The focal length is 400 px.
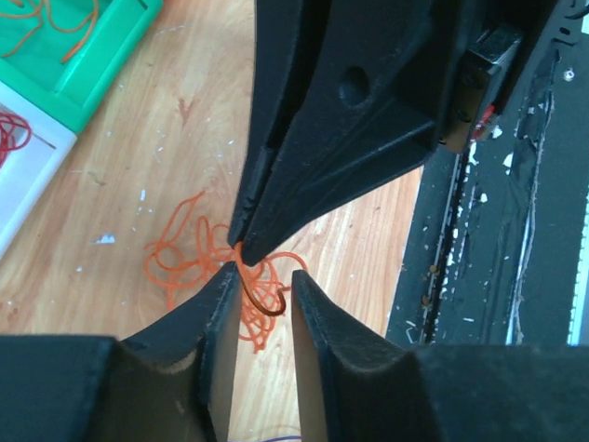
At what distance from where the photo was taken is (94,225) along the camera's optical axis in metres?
0.286

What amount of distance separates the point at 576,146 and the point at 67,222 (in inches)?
17.32

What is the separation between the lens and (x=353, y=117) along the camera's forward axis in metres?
0.099

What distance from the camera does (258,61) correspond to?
110 millimetres

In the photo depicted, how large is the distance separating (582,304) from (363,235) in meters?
0.204

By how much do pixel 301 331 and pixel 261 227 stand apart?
37 millimetres

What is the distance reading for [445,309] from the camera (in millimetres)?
336

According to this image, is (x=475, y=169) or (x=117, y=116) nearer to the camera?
(x=117, y=116)

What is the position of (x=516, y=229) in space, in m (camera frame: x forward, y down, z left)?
(0.358, 0.007, -0.191)

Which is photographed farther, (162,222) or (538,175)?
(538,175)

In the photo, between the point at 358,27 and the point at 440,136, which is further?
the point at 440,136

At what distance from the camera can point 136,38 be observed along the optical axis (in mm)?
284

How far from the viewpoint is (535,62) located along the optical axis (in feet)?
0.370

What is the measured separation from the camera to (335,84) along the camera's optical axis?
0.096 meters

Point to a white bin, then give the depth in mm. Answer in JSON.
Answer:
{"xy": [6, 221], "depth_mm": 242}

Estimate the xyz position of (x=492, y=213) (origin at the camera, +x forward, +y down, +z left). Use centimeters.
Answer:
(35.7, -0.6, -17.0)

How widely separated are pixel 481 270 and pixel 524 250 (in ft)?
0.144

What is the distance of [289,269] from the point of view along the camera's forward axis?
313 millimetres
